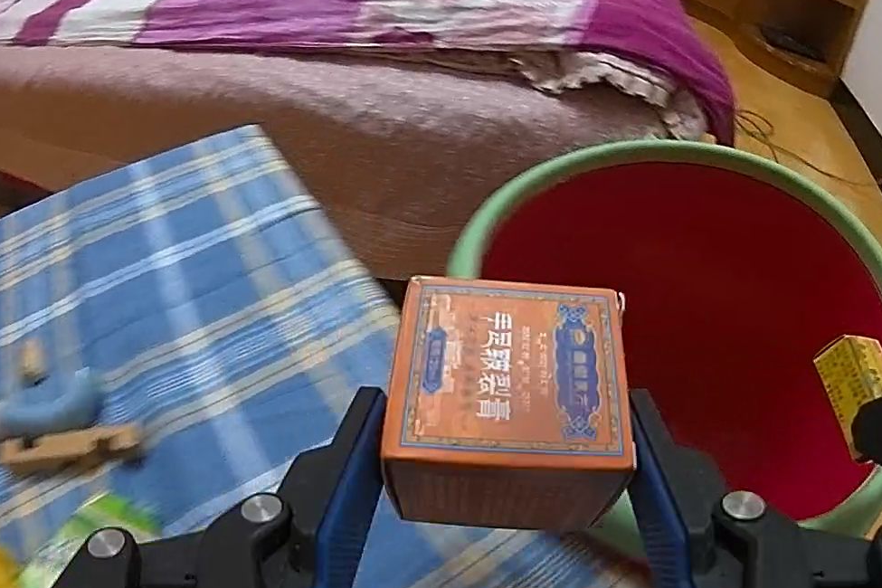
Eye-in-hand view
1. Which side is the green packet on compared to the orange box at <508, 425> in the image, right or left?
Left
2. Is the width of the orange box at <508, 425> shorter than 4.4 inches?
Yes
